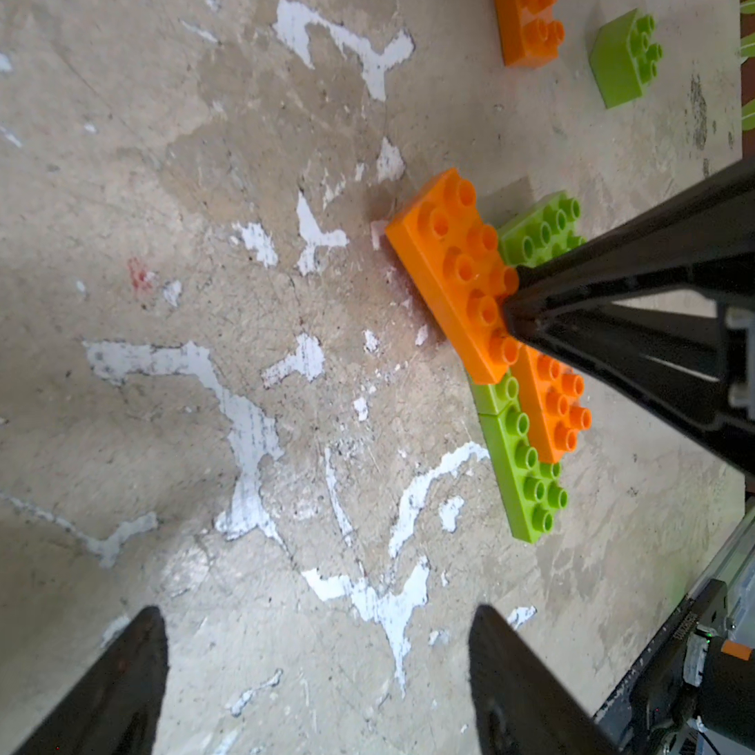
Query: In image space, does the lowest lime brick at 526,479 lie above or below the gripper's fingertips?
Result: Above.
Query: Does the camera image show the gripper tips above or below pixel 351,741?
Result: Above.
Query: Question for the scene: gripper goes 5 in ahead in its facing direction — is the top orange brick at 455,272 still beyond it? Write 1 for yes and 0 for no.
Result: 0
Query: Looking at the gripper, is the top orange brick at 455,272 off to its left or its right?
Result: Right.
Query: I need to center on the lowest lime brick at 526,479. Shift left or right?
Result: Right.
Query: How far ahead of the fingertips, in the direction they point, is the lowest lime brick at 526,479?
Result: 3.7 in.
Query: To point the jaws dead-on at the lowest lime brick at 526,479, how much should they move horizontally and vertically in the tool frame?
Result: 3.4 in right, 1.6 in down.
